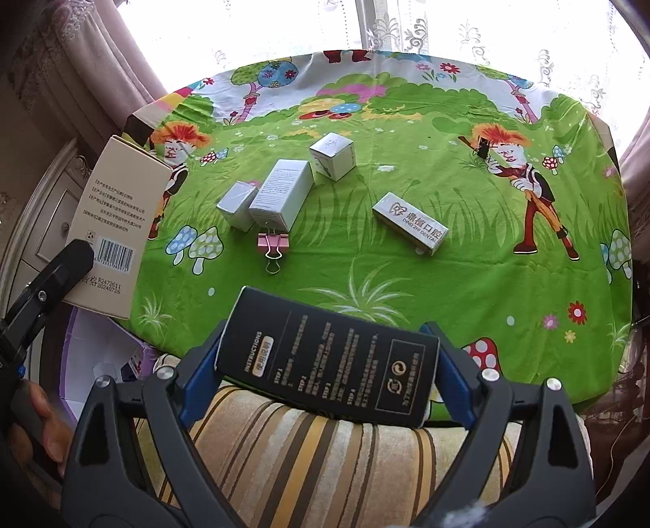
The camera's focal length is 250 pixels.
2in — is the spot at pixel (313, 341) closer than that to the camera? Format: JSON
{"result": false}
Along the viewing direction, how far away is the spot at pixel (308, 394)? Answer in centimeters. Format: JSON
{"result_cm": 7.7}
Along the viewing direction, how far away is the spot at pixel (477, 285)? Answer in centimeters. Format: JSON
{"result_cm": 21.5}
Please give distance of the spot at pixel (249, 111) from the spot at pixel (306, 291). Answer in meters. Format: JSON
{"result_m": 0.436}
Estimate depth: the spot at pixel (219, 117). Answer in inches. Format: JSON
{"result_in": 18.0}
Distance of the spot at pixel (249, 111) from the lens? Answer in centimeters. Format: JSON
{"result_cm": 46.3}
